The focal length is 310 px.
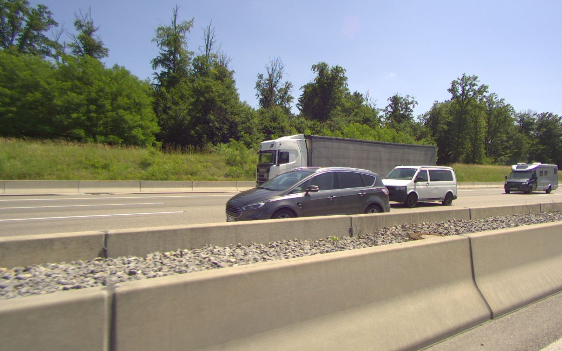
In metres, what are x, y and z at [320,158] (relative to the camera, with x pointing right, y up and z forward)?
(2.65, 1.09, 20.99)

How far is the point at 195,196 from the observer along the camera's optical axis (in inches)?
692

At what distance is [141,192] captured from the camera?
1944 centimetres

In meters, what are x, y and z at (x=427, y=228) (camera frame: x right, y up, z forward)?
(2.59, -0.89, 5.50)

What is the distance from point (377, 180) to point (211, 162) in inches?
908

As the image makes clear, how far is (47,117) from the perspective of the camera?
31075mm

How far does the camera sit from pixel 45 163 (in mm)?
22561

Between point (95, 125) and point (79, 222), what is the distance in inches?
1097

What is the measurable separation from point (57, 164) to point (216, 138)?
77.5ft

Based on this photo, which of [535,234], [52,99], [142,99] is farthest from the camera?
[142,99]

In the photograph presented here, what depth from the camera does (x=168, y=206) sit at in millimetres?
12517

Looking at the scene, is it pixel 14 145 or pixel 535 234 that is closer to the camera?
pixel 535 234

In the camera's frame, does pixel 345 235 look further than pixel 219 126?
No

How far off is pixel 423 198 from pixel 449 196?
26.9 feet

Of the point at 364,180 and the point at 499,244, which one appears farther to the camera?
the point at 364,180

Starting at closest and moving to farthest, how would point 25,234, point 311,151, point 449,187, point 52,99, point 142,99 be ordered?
point 25,234
point 449,187
point 311,151
point 52,99
point 142,99

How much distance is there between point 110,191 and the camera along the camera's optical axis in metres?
20.1

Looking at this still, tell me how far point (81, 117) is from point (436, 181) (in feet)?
105

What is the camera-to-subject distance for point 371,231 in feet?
16.9

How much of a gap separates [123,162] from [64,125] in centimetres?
1058

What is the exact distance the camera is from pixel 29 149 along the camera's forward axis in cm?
2293

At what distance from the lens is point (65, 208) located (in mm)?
11388

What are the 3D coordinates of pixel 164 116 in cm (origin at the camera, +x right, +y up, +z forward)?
(-1729, 841, 4636)
